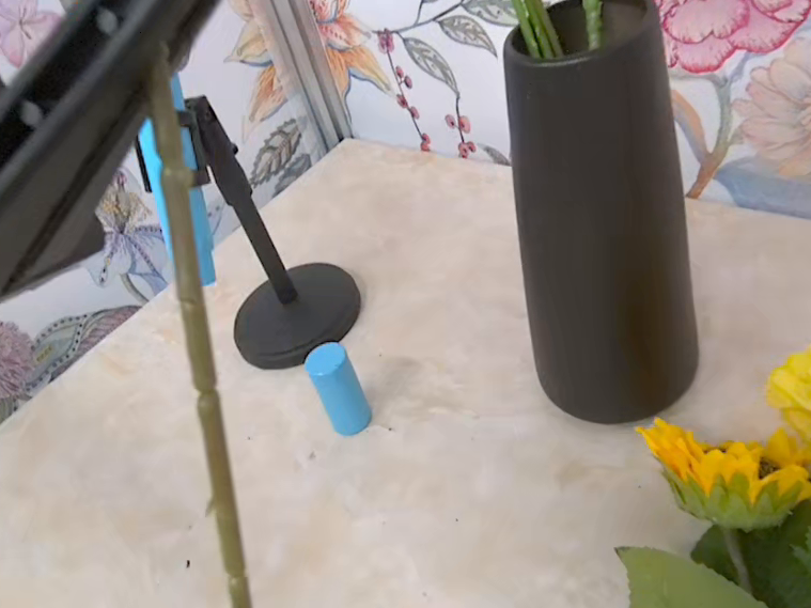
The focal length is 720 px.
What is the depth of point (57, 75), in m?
0.090
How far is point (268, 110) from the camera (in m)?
0.810
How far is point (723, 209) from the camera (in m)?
0.541
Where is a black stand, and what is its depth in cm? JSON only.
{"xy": [300, 310], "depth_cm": 59.6}
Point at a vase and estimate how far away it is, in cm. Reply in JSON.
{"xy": [593, 119], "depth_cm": 31.8}
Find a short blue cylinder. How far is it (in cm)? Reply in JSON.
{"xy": [329, 368], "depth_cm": 47.0}
